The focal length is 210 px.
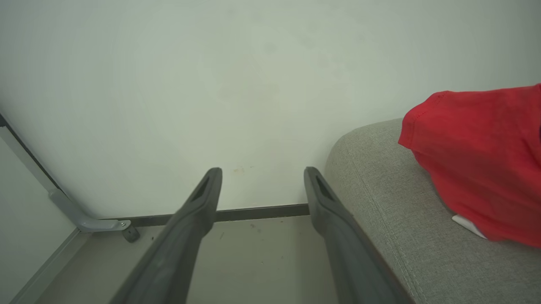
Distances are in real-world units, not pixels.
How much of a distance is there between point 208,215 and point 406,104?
511 millimetres

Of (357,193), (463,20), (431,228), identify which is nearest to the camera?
(431,228)

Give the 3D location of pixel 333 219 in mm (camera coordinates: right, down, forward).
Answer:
(24, 20, 80)

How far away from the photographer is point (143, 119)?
52.8 cm

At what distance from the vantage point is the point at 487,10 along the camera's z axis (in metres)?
0.343

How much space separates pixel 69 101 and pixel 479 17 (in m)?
0.915

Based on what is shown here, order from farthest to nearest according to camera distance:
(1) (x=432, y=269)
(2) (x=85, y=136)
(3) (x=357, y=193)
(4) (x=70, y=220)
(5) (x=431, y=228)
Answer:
1. (4) (x=70, y=220)
2. (2) (x=85, y=136)
3. (3) (x=357, y=193)
4. (5) (x=431, y=228)
5. (1) (x=432, y=269)

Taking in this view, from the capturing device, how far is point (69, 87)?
0.492 m

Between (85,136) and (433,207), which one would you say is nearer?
(433,207)

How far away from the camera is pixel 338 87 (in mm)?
447

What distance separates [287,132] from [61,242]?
32.65 inches

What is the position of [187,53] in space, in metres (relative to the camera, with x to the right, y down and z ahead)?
(-0.178, -0.236, 0.435)

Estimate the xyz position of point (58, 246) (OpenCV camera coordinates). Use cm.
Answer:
(-70.3, 26.7, 65.0)

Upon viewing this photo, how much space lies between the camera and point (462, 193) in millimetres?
191

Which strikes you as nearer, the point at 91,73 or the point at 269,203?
the point at 91,73

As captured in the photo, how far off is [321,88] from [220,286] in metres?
0.545

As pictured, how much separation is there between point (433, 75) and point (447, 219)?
35.1 cm

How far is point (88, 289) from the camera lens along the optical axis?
0.590 m

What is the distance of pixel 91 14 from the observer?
15.81 inches

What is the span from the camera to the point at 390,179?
0.279 m

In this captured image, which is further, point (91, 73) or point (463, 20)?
point (91, 73)

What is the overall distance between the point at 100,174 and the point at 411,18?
89.1 cm

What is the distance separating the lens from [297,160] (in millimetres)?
562
